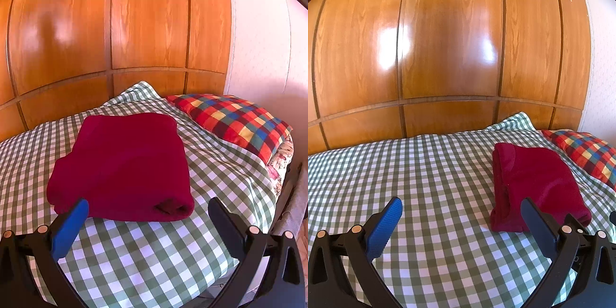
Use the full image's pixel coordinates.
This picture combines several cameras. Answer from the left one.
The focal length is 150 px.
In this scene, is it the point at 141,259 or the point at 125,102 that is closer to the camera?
the point at 141,259

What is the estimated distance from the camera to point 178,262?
0.141 m

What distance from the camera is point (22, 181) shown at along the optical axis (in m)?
0.214

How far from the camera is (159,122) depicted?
0.993 ft

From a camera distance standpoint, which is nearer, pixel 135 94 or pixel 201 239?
pixel 201 239

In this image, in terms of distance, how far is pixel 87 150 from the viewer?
202 mm

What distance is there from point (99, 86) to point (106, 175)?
1.519 feet

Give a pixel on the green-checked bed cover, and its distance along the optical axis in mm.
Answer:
[147, 256], 146 mm

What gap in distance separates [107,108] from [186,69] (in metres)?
0.452

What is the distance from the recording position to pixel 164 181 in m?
0.173

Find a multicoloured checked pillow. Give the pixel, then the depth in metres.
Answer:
(235,121), 0.354 metres

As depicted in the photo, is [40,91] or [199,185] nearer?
[199,185]

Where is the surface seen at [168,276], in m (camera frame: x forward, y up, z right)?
(0.127, -0.143, 0.020)

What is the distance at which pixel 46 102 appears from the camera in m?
0.417

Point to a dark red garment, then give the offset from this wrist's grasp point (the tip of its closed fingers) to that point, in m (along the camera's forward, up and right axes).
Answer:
(121,166), offset (0.064, 0.025, -0.036)

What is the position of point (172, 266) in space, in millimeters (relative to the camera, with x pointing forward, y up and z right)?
(137, -134, 24)

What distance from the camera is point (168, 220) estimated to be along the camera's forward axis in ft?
0.563

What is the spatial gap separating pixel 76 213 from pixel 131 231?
0.358ft

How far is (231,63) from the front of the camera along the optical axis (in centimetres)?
73.6

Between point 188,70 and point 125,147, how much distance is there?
25.17 inches
